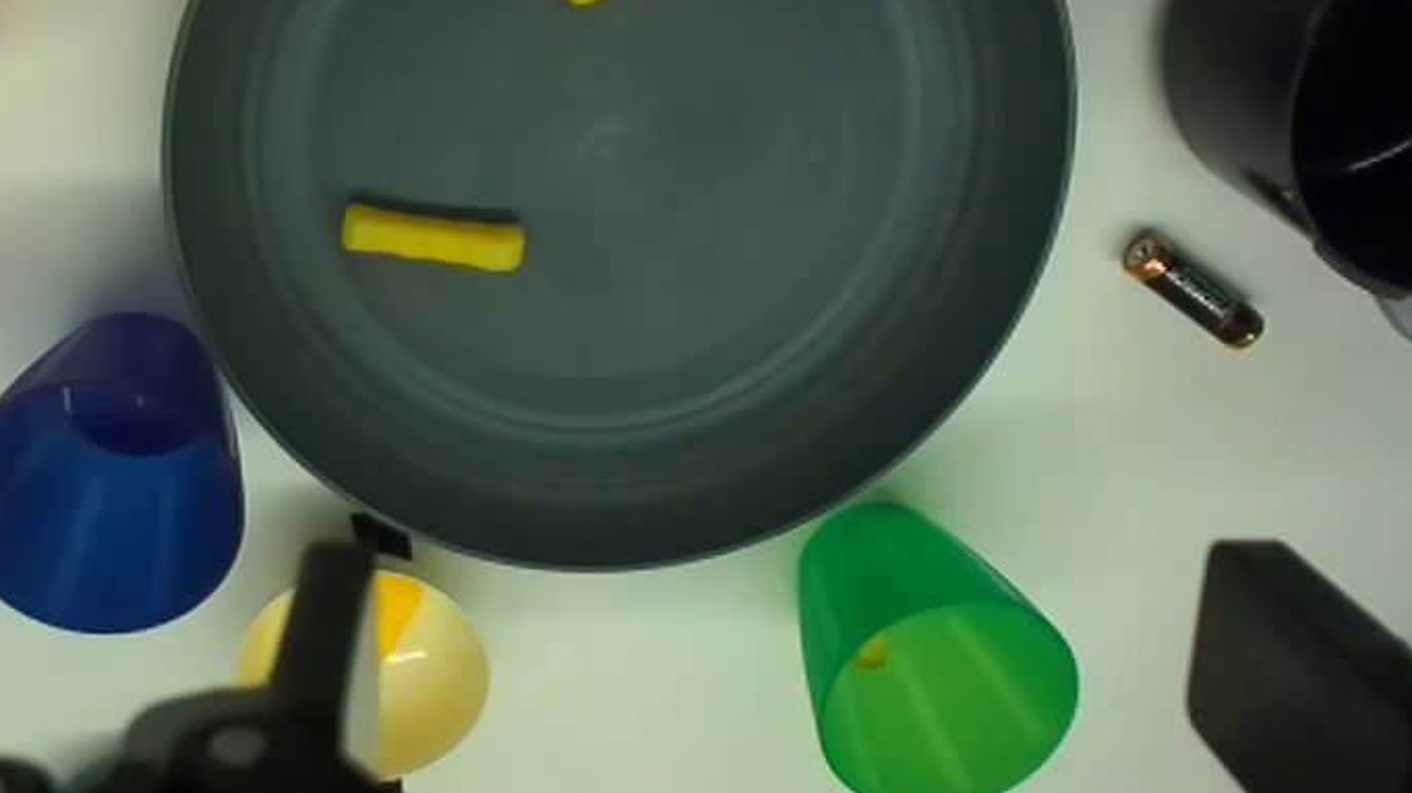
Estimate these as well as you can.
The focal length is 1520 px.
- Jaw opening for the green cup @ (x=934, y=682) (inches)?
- That'd be about 3.8 inches.
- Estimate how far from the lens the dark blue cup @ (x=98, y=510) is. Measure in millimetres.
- The depth is 417 millimetres.
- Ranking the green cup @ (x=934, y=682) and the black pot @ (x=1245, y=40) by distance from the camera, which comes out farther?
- the green cup
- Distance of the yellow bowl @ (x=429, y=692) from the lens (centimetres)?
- Estimated at 50.9 centimetres.
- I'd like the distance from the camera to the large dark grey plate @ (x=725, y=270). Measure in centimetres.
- It's roughly 46.7 centimetres from the lens.
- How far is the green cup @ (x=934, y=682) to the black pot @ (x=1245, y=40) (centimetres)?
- 22.3 centimetres or so.
